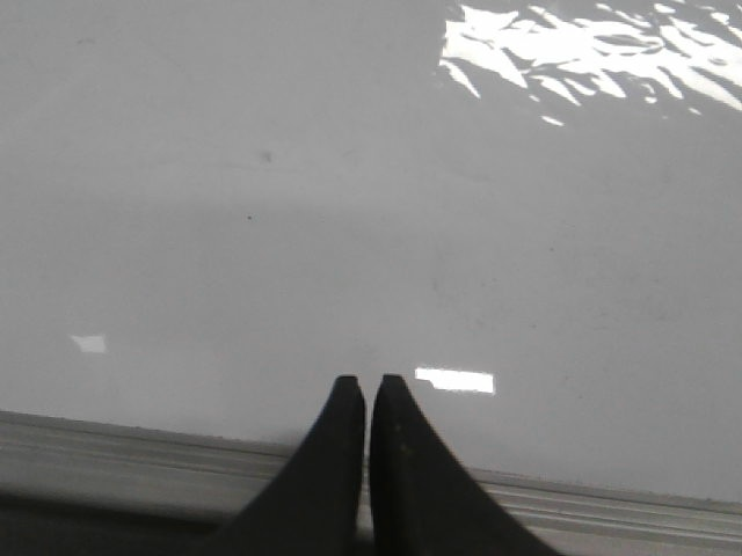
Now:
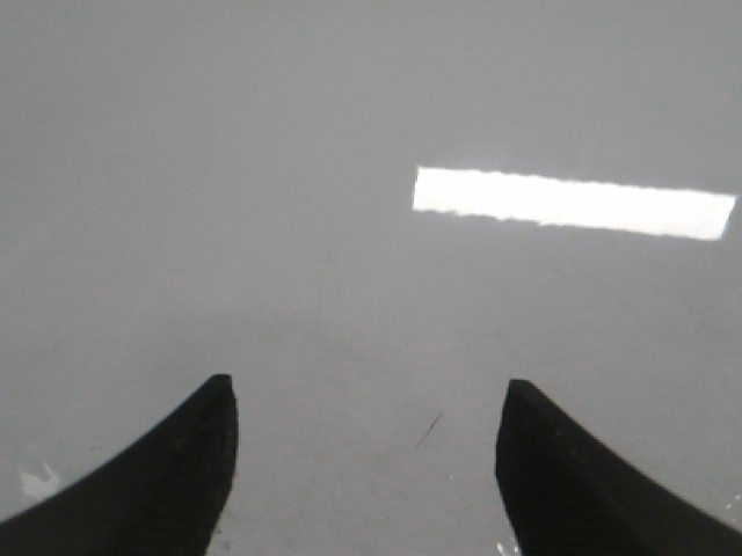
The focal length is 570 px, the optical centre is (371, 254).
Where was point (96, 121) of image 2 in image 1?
out of view
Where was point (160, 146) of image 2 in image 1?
out of view
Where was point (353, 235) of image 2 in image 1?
out of view
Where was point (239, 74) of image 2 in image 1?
out of view
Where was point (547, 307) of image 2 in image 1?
out of view
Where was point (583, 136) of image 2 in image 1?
out of view
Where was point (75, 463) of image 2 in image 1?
[54, 54]
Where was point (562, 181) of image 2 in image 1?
out of view
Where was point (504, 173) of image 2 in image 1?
out of view
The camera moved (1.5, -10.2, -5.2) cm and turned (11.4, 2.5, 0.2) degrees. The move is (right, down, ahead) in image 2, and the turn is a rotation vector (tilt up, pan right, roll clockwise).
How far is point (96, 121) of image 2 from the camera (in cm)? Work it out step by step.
In image 1: out of view, so can't triangulate
Depth: about 26.3 cm
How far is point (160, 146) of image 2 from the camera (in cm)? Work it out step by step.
In image 1: out of view, so can't triangulate
Depth: about 26.0 cm
